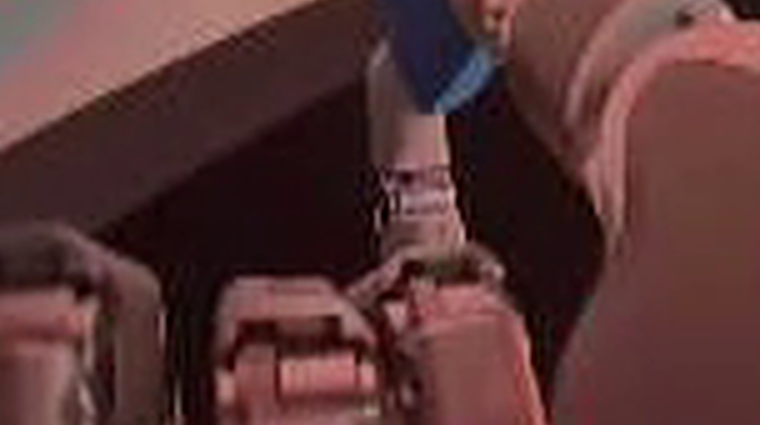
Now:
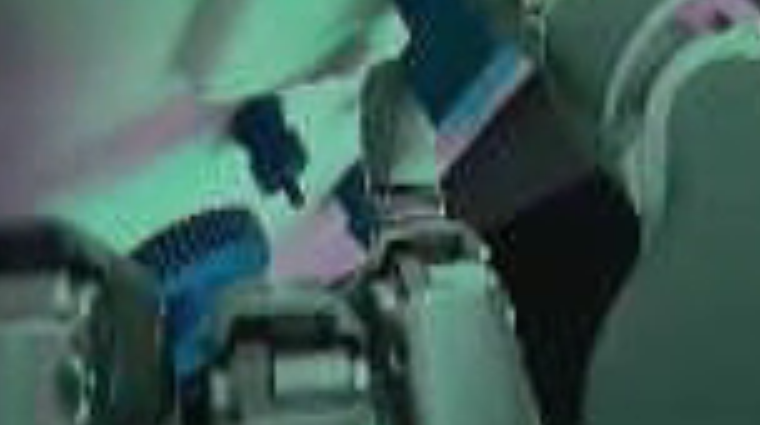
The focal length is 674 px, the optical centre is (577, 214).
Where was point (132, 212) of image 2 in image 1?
out of view
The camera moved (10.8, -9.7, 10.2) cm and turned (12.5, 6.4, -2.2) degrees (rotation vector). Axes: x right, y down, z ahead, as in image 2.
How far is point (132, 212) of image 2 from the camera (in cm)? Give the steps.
Match in image 1: out of view, so can't triangulate
Depth: about 13.8 cm
